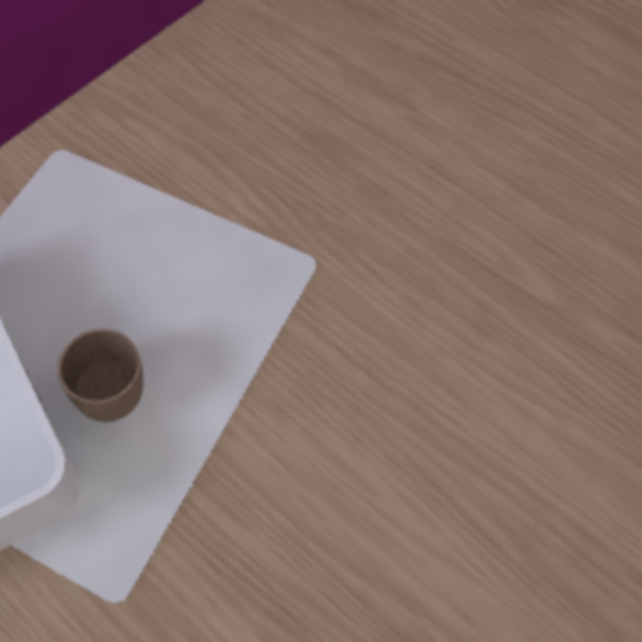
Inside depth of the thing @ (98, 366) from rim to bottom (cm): 4.0 cm
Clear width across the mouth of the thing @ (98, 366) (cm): 5.2 cm
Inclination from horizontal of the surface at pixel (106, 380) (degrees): 0°
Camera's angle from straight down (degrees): 29°
